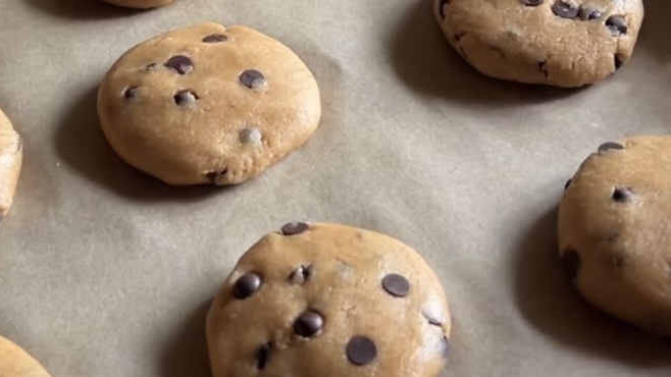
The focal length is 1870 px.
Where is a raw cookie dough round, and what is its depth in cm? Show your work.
Location: (327, 332)
Edge pixels: (211, 369), (445, 295)
Size in the image = √((445 - 211)² + (369 - 295)²) = 245 px
Actual size ≈ 7.5 cm
Distance = focal length · actual size / size in the image = 1870 · 7.5 / 245 = 57.2 cm
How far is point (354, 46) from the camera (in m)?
0.656
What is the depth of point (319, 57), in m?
0.654
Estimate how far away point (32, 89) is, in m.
0.652
